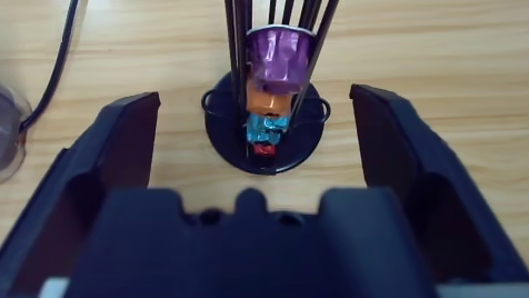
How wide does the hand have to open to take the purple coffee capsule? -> 2.7 centimetres
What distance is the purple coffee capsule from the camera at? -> 14.6 centimetres
